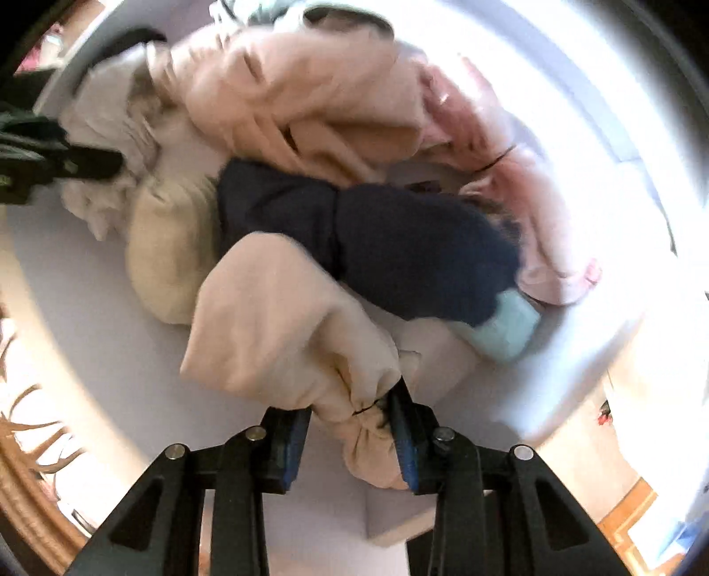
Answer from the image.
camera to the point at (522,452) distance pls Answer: 2.6 inches
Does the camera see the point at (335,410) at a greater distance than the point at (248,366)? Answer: yes
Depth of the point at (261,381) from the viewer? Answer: 2.9 inches
